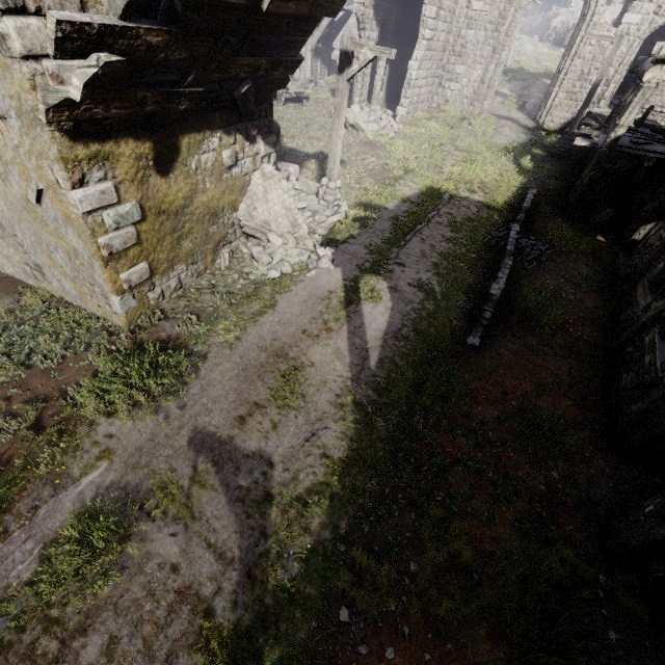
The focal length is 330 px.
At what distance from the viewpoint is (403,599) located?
4.52 meters

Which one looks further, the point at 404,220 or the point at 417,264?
the point at 404,220

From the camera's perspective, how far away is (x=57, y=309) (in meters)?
7.75

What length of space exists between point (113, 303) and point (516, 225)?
38.2ft

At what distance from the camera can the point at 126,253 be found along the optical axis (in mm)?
6680

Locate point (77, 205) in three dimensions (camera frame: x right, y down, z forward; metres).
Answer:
(-4.26, -2.12, 5.55)

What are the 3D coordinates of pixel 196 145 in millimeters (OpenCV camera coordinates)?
(-2965, -4078, 7270)

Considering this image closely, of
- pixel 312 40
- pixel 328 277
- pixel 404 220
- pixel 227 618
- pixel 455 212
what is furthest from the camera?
pixel 312 40

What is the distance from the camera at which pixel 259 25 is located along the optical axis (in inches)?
232

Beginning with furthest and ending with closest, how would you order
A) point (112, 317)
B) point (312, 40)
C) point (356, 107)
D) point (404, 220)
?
point (312, 40) → point (356, 107) → point (404, 220) → point (112, 317)

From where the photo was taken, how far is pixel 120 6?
401 centimetres

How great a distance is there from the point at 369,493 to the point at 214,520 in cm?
240

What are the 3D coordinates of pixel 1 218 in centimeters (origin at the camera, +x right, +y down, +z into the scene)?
(-689, -237, 693)

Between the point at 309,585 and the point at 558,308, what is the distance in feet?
27.8

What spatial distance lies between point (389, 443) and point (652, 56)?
1797 cm

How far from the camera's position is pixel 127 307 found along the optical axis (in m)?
7.17

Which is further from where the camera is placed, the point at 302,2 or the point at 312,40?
the point at 312,40

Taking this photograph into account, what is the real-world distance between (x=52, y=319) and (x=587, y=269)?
48.5 feet

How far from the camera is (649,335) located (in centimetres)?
690

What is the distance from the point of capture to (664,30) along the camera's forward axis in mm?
19797

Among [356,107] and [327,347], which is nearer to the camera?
[327,347]

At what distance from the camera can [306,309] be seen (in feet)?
26.7

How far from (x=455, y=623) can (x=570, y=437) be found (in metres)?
4.15
